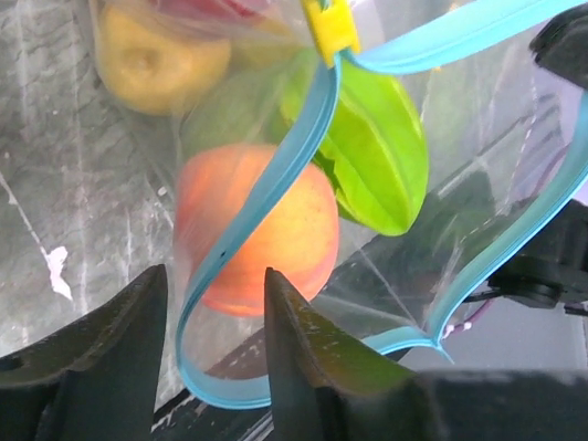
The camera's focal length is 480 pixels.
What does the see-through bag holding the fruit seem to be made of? Clear plastic
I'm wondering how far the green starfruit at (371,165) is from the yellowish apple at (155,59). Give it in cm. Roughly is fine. 12 cm
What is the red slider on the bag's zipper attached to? The slider is yellow, not red, and it is attached to the blue zipper strips.
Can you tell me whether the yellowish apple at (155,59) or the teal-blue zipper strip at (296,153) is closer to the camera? the teal-blue zipper strip
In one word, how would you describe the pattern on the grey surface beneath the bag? Speckled
